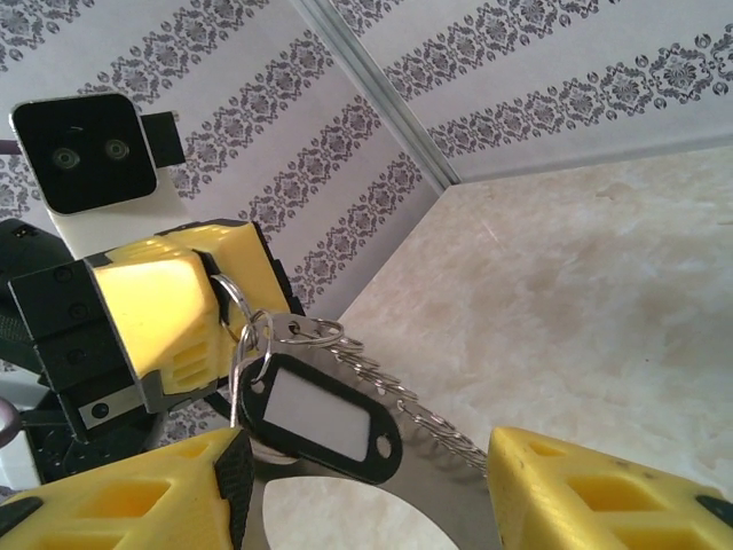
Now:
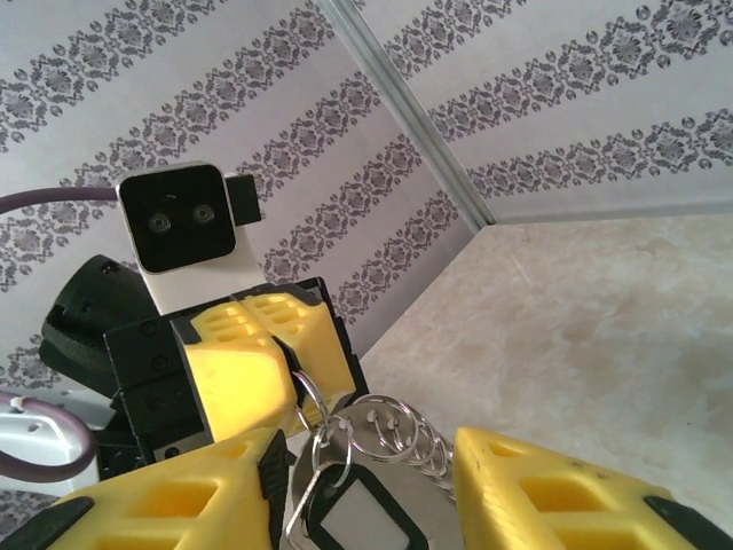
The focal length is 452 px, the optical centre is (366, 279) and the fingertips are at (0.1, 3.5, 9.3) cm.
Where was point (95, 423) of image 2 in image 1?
[24, 403]
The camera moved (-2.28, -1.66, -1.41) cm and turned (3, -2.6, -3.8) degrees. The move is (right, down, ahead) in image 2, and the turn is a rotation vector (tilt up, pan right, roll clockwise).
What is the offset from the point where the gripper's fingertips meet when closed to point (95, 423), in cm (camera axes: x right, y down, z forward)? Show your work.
Same point in image 1: (24, 403)
Lens distortion: small
Corrected for the turn = (24, 403) rotated by (-3, 2.6, 3.8) degrees = (43, 402)
Disparity in x = 43 - 95 = -52 px
Pixels from centre = 43 - 366 = -323 px
Depth = (focal length * move right - pixels from centre * move ahead) / disparity = (452 * (-2.28) - (-323) * (-1.41)) / (-52) = (-1030.56 - 455.43) / (-52) = -1485.99 / (-52) = 28.6 cm
Right of the camera: about -17.4 cm
Down from the camera: about 9.2 cm
Offset = (right, down, depth) - fingertips = (-17.4, 9.2, 28.6) - (0.1, 3.5, 9.3) = (-17.5, 5.7, 19.3) cm
Is that point where the fingertips would close? no
